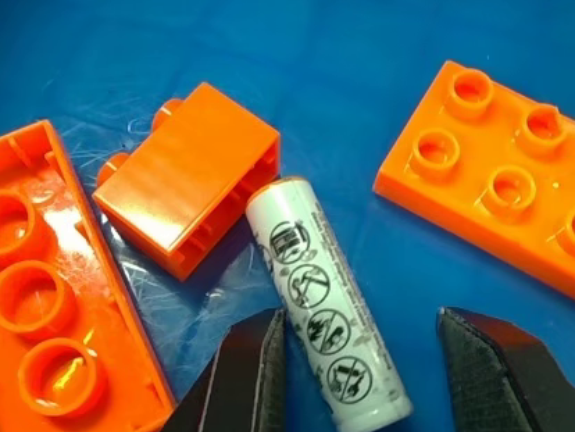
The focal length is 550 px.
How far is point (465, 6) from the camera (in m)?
0.128
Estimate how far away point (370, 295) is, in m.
0.106
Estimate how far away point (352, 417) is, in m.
0.090
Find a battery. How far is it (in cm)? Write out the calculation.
Pixel: (329, 307)
Endpoints: (273, 182), (379, 428)
Apparent span = √((379 - 273)² + (428 - 182)²) = 268 px
Physical span ≈ 4.7 cm
Distance = focal length × physical span / apparent span = 550 × 4.7 / 268 = 9.6 cm
